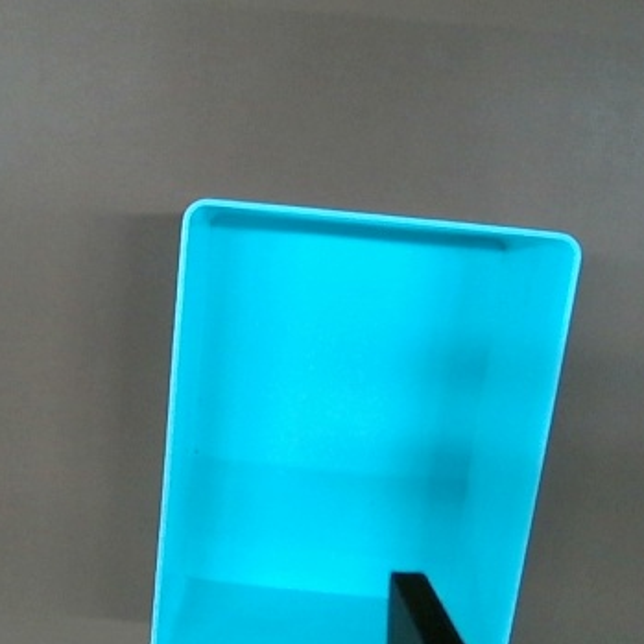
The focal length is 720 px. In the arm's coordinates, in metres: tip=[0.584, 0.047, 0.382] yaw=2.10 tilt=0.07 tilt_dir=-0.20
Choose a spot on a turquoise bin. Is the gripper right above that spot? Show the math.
Turquoise bin: at (366, 360)
Spot straight below the gripper: (236, 321)
Offset right in the picture ≈ 0.098 m
Offset up in the picture ≈ -0.031 m
Picture right, in the arm's axes = (cos(yaw), sin(yaw)) = (cos(2.10), sin(2.10)) = (-0.505, 0.863)
Picture up, in the arm's axes = (-sin(yaw), cos(yaw)) = (-0.863, -0.505)
Move = offset right × picture right + offset up × picture up = 0.098 × (-0.505, 0.863) + (-0.031) × (-0.863, -0.505) = (-0.023, 0.100) m
New position = tip + move = (0.584, 0.047) + (-0.023, 0.100) = (0.561, 0.147) m
Length of the move = √((-0.023)² + 0.100²) = 0.103 m
Lined up (within 0.02 m)? 0.103 ≥ 0.02, so no
